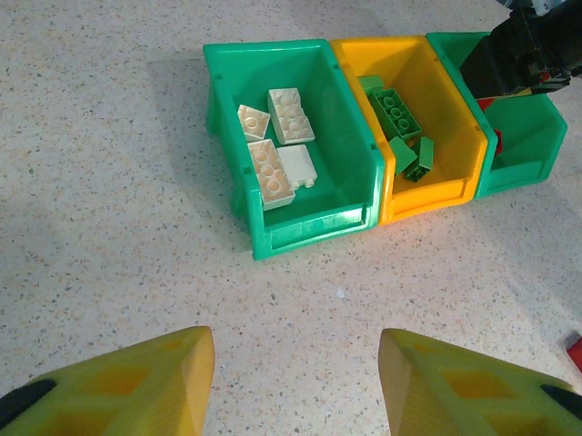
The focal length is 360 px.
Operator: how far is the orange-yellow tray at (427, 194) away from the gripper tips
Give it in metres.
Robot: 0.284
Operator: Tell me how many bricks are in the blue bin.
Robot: There's no blue bin; the bins are green and orange-yellow.
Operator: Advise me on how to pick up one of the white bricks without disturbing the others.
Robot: Grip it gently by two opposite sides and lift it straight up so it doesn't knock its neighbours.
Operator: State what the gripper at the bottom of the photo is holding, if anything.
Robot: Nothing; its fingers are open and empty.
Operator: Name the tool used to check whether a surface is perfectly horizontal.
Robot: A spirit level.
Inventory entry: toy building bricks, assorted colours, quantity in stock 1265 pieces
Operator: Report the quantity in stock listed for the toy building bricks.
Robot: The inventory lists 1265 pieces in stock.
